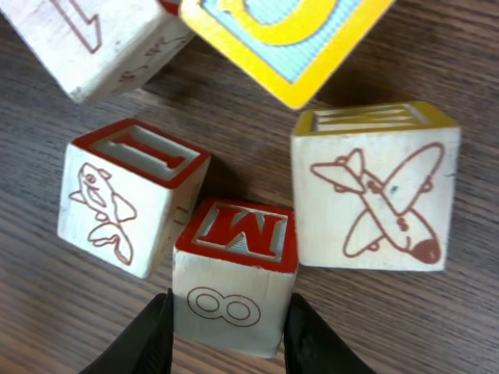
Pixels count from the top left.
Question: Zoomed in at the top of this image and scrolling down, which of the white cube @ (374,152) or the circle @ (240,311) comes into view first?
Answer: The white cube.

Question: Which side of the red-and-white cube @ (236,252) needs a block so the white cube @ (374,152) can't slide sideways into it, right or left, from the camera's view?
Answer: Right.

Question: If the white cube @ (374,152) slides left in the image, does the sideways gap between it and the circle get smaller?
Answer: Yes.

